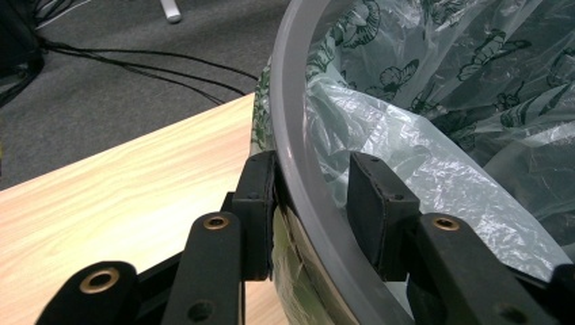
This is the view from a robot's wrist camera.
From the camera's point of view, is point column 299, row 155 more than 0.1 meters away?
no
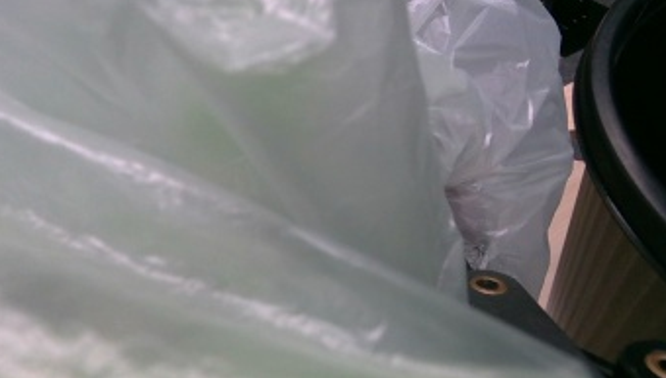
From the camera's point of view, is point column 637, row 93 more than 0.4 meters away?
no
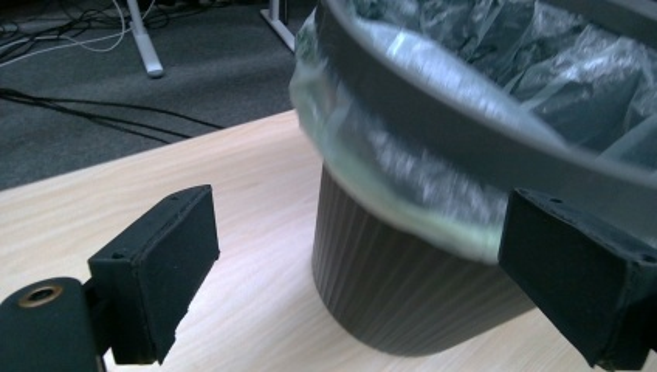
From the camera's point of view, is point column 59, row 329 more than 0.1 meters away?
no
